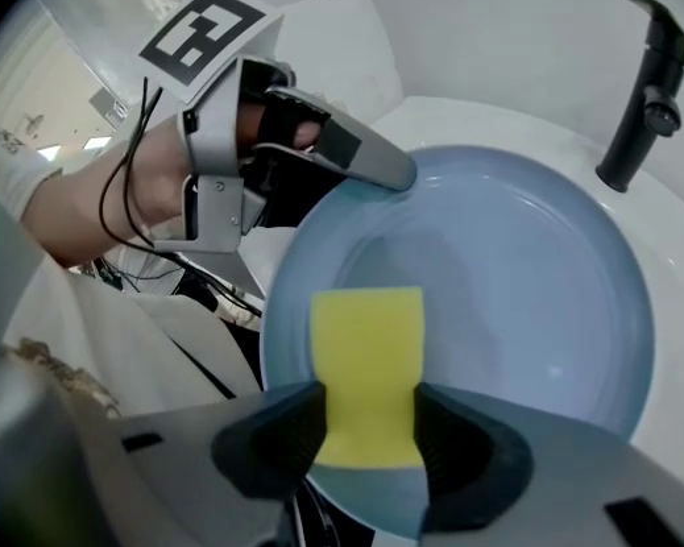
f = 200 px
1. Which one is closer to the lens, the spot at pixel (440,220) or the yellow scrubber at (367,373), in this image? Use a full sentence.
Of the spot at pixel (440,220) and the yellow scrubber at (367,373), nearest the camera position is the yellow scrubber at (367,373).
2. The spot at pixel (488,222) is less than 3 inches from camera, true? Answer yes or no.
No.
3. Which is at a greater distance from the camera, the spot at pixel (419,401) or the spot at pixel (434,104)? Use a full sentence.
Comparing the spot at pixel (419,401) with the spot at pixel (434,104), the object at greater depth is the spot at pixel (434,104).
